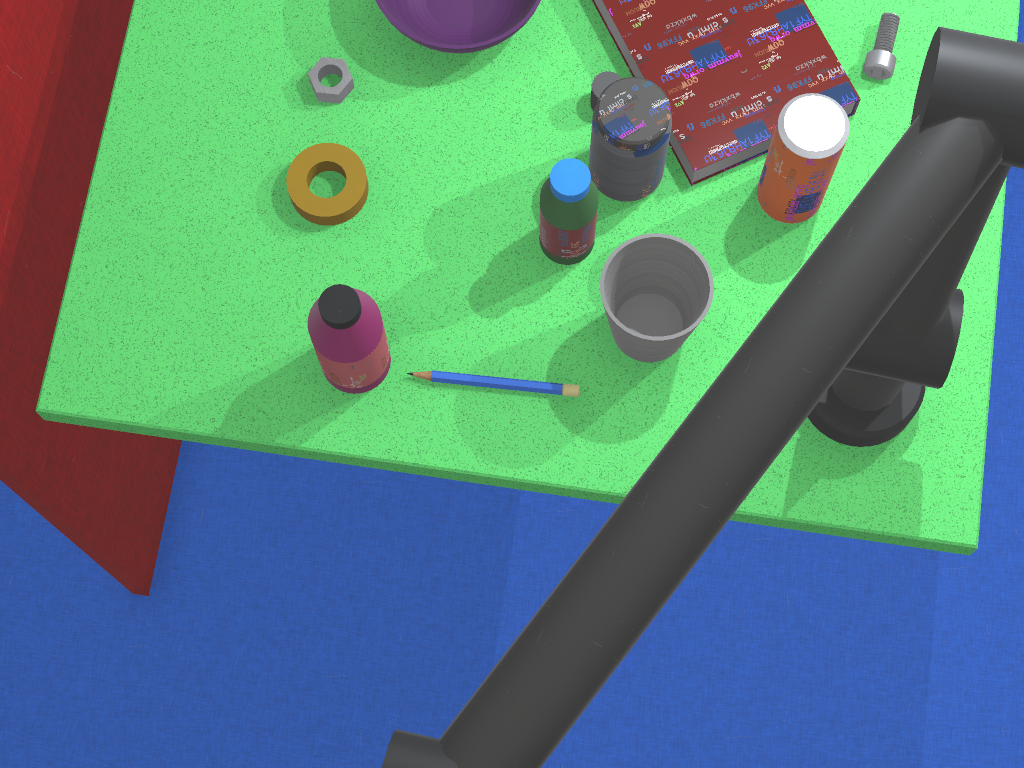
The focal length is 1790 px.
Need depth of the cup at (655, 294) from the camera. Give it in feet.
4.6ft
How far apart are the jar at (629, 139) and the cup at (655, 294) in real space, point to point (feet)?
0.5ft
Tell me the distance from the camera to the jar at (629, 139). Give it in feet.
4.4ft
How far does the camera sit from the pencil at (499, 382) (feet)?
4.6ft
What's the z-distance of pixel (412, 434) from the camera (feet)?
4.6ft
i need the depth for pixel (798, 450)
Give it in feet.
4.5ft
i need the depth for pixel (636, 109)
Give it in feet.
4.4ft
